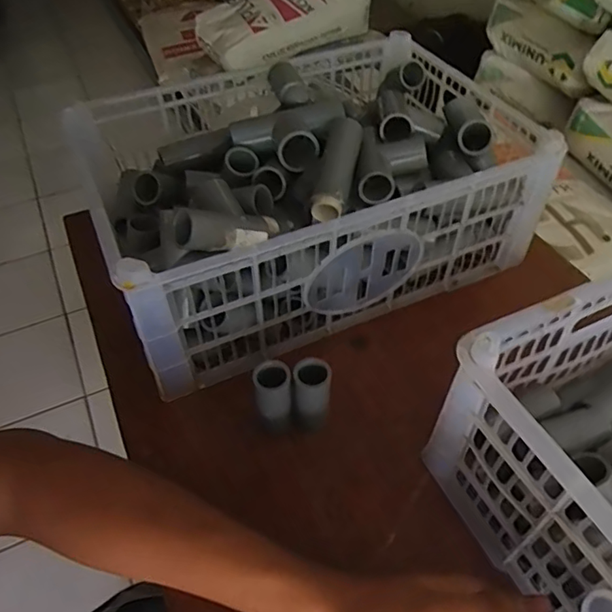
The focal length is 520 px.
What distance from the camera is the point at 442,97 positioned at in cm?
60.2

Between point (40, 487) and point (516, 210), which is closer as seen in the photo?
point (40, 487)

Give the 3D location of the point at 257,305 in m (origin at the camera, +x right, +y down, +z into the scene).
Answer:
(-0.041, 0.000, 0.438)

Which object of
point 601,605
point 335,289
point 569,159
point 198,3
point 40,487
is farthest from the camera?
point 198,3

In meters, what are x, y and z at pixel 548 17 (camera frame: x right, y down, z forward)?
(0.550, -0.654, 1.183)

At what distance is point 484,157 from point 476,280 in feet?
0.42

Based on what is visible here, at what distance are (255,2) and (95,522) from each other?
160.8 centimetres

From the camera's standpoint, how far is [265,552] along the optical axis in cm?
32.4

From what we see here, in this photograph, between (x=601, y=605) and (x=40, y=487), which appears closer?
(x=601, y=605)

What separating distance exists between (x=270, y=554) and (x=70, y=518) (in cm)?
13.2

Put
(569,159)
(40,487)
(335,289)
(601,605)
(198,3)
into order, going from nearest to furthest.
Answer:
(601,605)
(40,487)
(335,289)
(569,159)
(198,3)

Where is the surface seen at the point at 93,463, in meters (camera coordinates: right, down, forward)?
(-0.152, 0.112, 0.374)

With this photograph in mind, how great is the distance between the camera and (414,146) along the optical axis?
1.608ft

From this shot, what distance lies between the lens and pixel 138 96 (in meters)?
0.53

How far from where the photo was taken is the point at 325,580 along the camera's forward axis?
30.6 cm

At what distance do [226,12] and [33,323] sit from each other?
1.05 m

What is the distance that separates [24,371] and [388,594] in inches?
53.42

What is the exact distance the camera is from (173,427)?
43.5 centimetres

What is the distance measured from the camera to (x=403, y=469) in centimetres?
41.9

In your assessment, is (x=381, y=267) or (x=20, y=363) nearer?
(x=381, y=267)

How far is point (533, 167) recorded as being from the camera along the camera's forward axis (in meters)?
0.47

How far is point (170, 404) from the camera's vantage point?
449 millimetres

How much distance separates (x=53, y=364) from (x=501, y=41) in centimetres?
140.9
